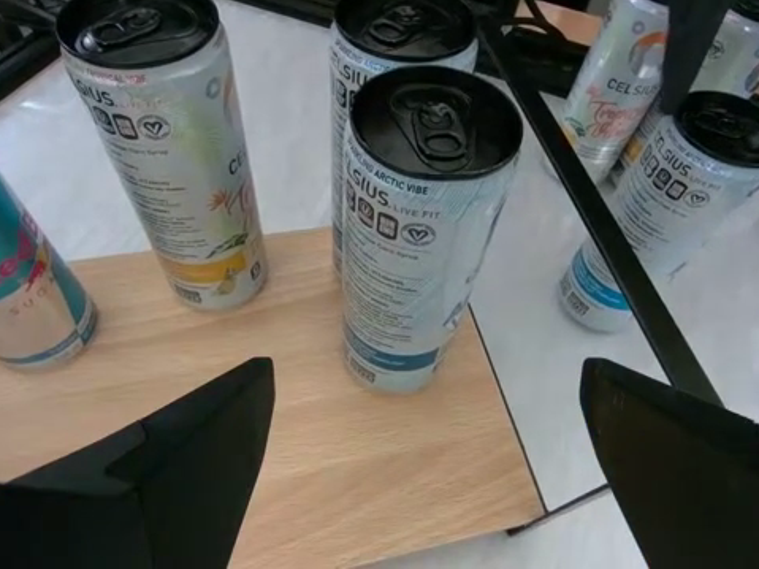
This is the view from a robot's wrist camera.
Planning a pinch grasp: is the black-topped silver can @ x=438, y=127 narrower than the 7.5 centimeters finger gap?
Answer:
yes
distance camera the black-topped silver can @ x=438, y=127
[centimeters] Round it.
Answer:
16
